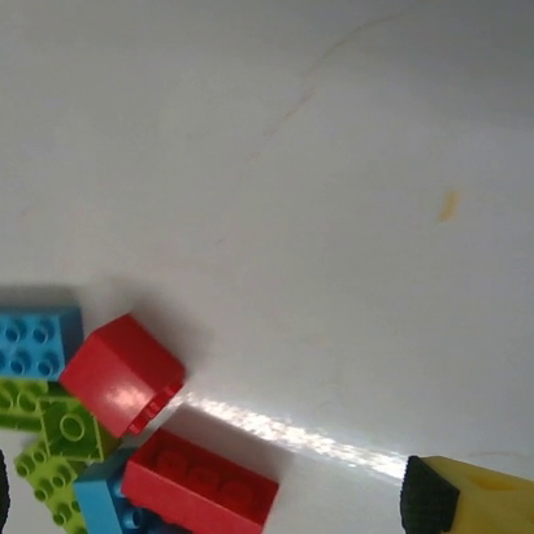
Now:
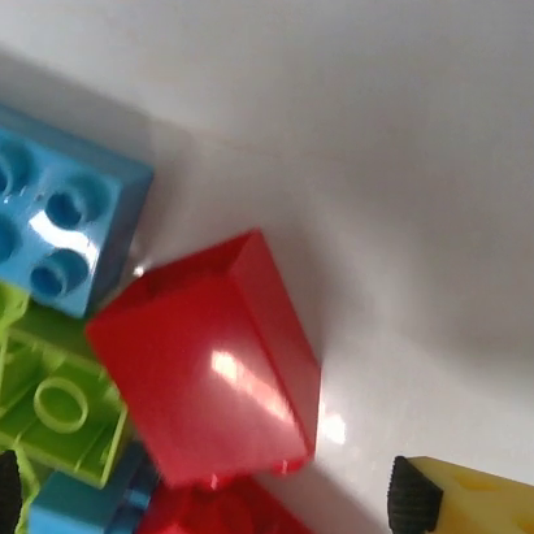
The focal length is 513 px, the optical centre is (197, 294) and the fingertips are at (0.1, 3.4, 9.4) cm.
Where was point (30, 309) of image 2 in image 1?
[49, 389]
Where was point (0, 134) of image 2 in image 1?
[11, 317]
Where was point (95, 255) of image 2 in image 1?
[58, 349]
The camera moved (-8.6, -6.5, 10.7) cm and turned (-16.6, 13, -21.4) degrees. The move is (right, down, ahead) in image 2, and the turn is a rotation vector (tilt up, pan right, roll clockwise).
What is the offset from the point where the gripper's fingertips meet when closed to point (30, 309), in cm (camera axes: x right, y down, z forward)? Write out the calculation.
In image 1: (49, 389)
Lens distortion: small
Without the rotation = (49, 389) rotated by (16.6, -13, 21.4) degrees = (-87, 153)
Disparity in y = 153 - 309 = -156 px
Pixels from centre = 153 - 294 = -141 px
Depth = (focal length · move down - pixels from centre · move ahead) / disparity = (513 · (-6.5) - (-141) · 10.7) / (-156) = (-3334.5 - (-1508.7)) / (-156) = -1825.8 / (-156) = 11.7 cm
Right of the camera = (x - centre x) · depth / focal length = (30 - 197) · 11.7 / 513 = -3.8 cm
Down from the camera = (y - centre y) · depth / focal length = (309 - 294) · 11.7 / 513 = 0.3 cm
From the fingertips = (right, down, depth) - fingertips = (-3.8, 0.3, 11.7) - (0.1, 3.4, 9.4) = (-3.9, -3.1, 2.3) cm
Between the fingers? no
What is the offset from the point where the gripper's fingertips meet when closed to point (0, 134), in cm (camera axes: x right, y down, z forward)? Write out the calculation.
In image 1: (11, 317)
Lens distortion: small
Without the rotation = (11, 317) rotated by (16.6, -13, 21.4) degrees = (-112, 54)
Disparity in x = -112 - 0 = -112 px
Pixels from centre = -112 - 197 = -309 px
Depth = (focal length · move right - pixels from centre · move ahead) / disparity = (513 · (-8.6) - (-309) · 10.7) / (-112) = (-4411.8 - (-3306.3)) / (-112) = -1105.5 / (-112) = 9.9 cm
Right of the camera = (x - centre x) · depth / focal length = (0 - 197) · 9.9 / 513 = -3.8 cm
Down from the camera = (y - centre y) · depth / focal length = (134 - 294) · 9.9 / 513 = -3.1 cm
From the fingertips = (right, down, depth) - fingertips = (-3.8, -3.1, 9.9) - (0.1, 3.4, 9.4) = (-3.9, -6.5, 0.5) cm
Between the fingers? no
